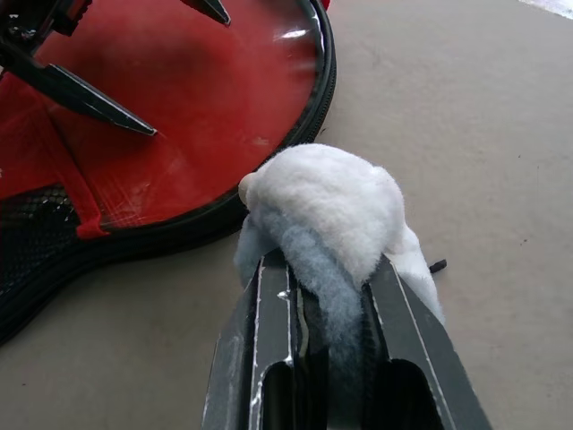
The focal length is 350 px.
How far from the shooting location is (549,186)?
0.16 metres

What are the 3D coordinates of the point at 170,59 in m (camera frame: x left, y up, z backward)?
(0.061, 0.085, -0.191)

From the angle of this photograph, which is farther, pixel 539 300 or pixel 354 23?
pixel 354 23

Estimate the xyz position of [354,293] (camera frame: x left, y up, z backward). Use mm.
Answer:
(-13, -14, -65)

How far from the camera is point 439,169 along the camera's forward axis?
6.66 inches

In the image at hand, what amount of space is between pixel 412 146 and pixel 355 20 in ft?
0.26

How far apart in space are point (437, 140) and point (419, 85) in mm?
32

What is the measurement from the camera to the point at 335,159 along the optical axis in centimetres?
8.0

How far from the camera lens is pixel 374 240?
7.0cm

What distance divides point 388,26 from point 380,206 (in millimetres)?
156

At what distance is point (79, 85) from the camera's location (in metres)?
0.16

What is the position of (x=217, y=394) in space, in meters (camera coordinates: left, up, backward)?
(0.010, -0.028, -0.055)

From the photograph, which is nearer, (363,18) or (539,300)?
(539,300)

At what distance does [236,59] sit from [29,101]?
4.44 inches

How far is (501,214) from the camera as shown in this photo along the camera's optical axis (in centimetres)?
15.9

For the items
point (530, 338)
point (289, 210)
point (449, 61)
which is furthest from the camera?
point (449, 61)

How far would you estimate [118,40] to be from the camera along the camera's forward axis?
0.637 feet

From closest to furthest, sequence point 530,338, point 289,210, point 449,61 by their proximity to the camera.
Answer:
point 289,210
point 530,338
point 449,61

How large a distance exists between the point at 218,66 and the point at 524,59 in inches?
6.22

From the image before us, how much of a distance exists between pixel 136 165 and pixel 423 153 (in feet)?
0.47

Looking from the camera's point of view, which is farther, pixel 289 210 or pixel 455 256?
pixel 455 256

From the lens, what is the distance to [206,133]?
0.588 ft

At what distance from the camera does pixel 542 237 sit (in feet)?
0.51
